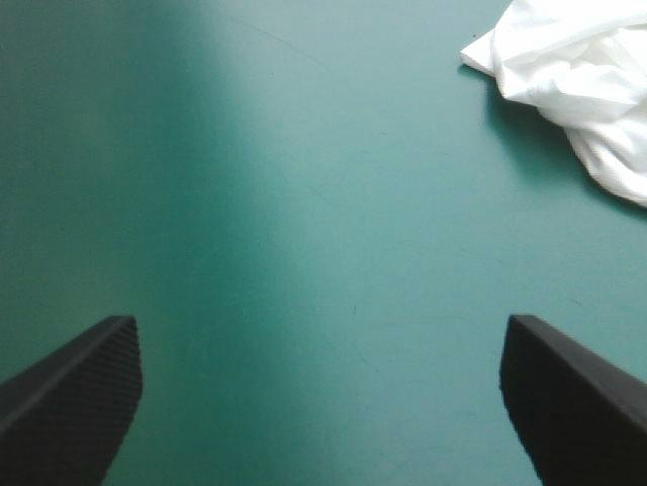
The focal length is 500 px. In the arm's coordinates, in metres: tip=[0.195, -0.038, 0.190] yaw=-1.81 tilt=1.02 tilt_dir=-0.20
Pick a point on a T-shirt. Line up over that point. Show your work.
T-shirt: pixel (587, 91)
Spot straight below the gripper: (349, 467)
Error right in the picture ≈ 0.158 m
Error up in the picture ≈ 0.196 m
Picture right, in the arm's axes = (cos(yaw), sin(yaw)) = (cos(-1.81), sin(-1.81)) = (-0.237, -0.972)
Picture up, in the arm's axes = (-sin(yaw), cos(yaw)) = (0.972, -0.237)
Move = error right * picture right + error up * picture up = 0.158 * (-0.237, -0.972) + 0.196 * (0.972, -0.237) = (0.153, -0.200) m
New position = tip + move = (0.195, -0.038) + (0.153, -0.200) = (0.348, -0.238) m
Length of the move = sqrt(0.153^2 + (-0.200)^2) = 0.252 m
Lined up before the move (within 0.02 m)? 0.252 >= 0.02, so no
